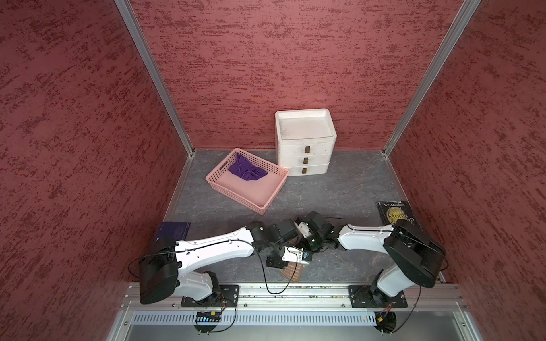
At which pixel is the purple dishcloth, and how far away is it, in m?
(243, 168), 1.100 m
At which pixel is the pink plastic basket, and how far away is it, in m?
(258, 195), 1.039 m
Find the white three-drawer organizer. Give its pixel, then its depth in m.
(304, 151), 0.978 m
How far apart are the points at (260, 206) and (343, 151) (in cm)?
64.4
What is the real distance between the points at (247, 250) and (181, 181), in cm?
80.1
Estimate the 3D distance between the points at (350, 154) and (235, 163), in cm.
67.1
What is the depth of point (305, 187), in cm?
107.3
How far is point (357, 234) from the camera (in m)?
0.588
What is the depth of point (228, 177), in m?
1.108
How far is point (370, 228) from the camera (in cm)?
56.9
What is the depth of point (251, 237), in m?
0.528
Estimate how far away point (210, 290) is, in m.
0.622
